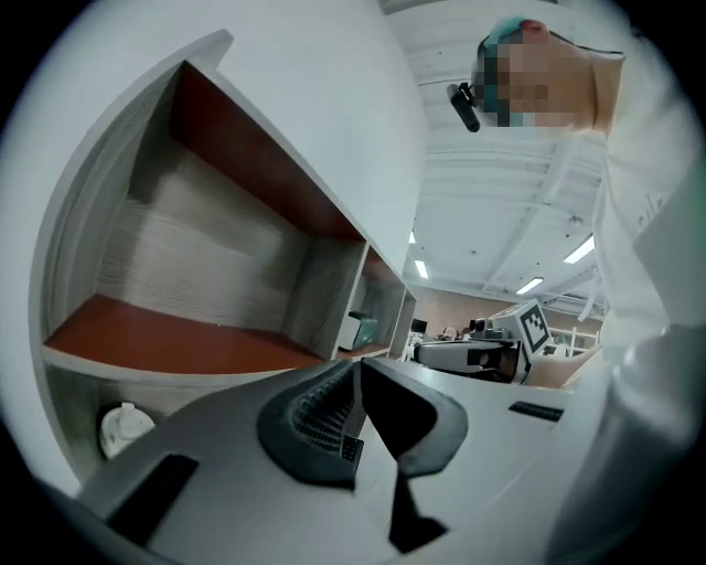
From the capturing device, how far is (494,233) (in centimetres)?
186.5

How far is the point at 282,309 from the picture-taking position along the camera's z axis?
307 mm

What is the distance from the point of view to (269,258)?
0.270 metres

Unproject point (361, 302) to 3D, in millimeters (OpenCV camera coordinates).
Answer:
(22, 77, 566)

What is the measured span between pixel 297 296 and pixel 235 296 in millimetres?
113

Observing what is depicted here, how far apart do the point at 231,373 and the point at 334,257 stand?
0.754ft

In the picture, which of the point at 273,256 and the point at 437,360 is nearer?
the point at 437,360

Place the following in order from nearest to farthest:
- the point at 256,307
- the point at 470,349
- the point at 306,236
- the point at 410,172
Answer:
the point at 470,349, the point at 256,307, the point at 306,236, the point at 410,172

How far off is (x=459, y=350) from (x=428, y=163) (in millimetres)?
1855

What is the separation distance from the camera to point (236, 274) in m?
0.225

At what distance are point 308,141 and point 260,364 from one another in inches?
15.81

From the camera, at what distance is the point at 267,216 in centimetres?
25.1

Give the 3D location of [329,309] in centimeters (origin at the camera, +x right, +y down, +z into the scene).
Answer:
(-4.2, 4.9, 27.2)

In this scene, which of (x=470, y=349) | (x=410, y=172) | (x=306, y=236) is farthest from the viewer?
(x=410, y=172)

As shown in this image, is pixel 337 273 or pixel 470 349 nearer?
pixel 470 349

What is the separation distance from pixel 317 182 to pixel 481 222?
2458 mm

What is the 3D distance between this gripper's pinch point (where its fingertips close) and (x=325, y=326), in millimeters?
166

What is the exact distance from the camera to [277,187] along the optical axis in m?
0.181

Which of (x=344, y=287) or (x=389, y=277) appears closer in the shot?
(x=344, y=287)

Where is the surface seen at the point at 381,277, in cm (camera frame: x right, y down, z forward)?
(8.0, -0.9, 50.0)

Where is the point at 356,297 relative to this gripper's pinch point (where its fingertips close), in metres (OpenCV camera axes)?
(-0.001, 0.002, 0.426)

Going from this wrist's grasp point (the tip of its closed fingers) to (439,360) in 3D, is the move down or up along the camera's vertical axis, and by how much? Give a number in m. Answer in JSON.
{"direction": "down", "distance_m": 0.038}

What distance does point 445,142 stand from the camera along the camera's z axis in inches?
43.60

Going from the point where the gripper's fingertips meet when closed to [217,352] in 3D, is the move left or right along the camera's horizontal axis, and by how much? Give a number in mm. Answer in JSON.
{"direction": "left", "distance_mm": 152}

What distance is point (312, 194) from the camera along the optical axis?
0.183 metres

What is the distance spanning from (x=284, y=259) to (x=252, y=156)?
7.42 inches

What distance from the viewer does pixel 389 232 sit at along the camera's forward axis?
2.255 ft
